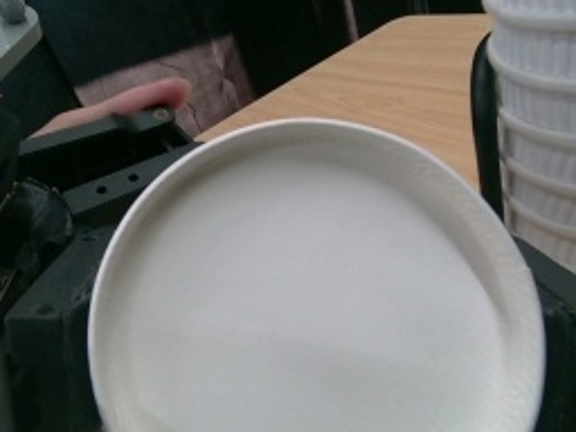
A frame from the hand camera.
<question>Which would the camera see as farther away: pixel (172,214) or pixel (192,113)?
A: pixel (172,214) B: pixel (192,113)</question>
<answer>B: pixel (192,113)</answer>
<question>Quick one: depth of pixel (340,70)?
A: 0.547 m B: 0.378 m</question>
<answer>A: 0.547 m</answer>
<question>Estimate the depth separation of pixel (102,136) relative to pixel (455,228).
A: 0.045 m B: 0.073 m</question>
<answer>B: 0.073 m</answer>
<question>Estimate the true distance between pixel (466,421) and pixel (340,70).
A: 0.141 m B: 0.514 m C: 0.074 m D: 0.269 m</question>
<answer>B: 0.514 m</answer>
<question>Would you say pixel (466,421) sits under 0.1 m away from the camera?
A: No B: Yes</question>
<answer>B: Yes</answer>
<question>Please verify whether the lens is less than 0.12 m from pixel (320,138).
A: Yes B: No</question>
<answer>A: Yes</answer>
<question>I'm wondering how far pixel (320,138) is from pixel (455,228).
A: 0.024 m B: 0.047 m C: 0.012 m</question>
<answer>A: 0.024 m</answer>
